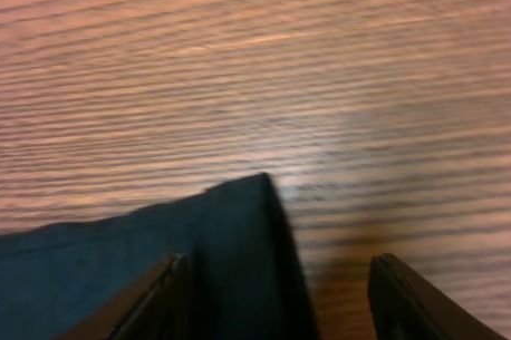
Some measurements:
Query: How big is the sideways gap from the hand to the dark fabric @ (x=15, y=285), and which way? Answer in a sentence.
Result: That's 9.0 centimetres to the left.
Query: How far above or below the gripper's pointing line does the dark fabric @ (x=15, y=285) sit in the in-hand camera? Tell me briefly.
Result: A correction of 2.6 centimetres down.
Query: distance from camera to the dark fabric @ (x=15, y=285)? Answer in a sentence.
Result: It's roughly 12.3 centimetres from the lens.
